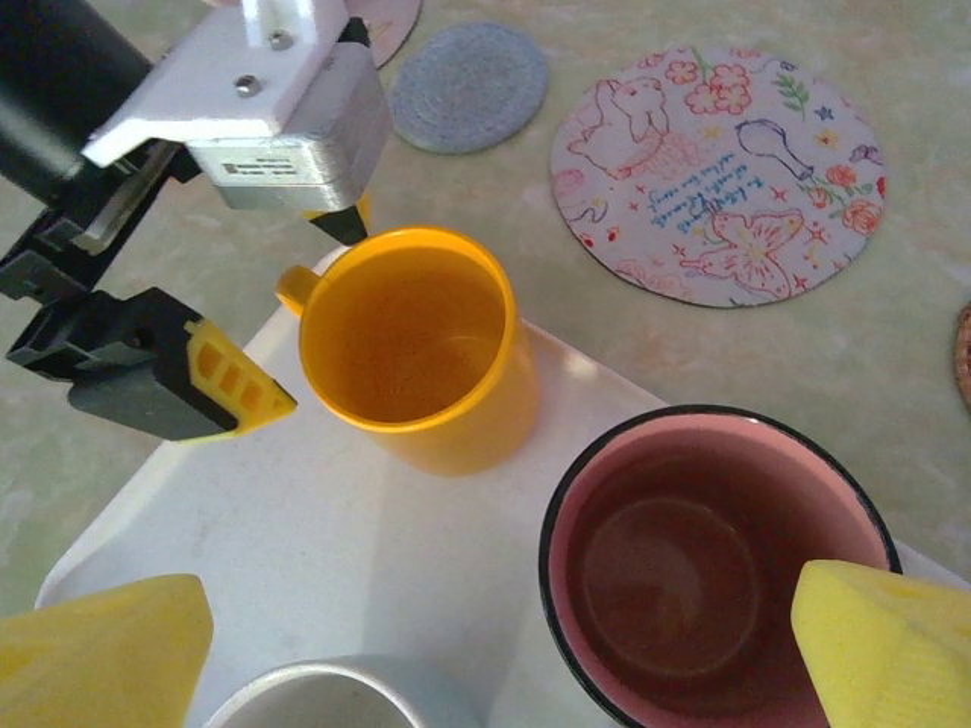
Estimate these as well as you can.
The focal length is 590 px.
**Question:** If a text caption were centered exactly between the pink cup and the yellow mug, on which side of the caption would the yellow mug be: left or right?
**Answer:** left

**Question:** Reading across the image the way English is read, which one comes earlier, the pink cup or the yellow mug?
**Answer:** the yellow mug

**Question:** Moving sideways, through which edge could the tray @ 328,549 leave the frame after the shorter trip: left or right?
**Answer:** left

